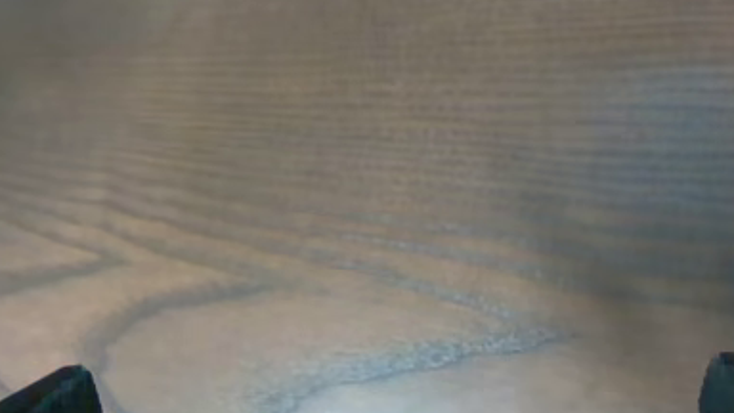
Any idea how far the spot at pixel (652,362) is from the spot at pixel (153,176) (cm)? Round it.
About 22 centimetres.

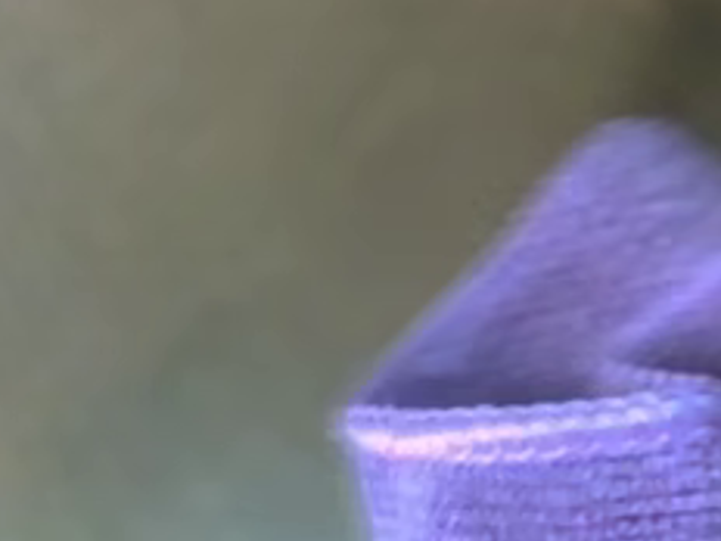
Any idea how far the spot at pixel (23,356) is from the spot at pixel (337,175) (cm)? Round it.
About 9 centimetres.

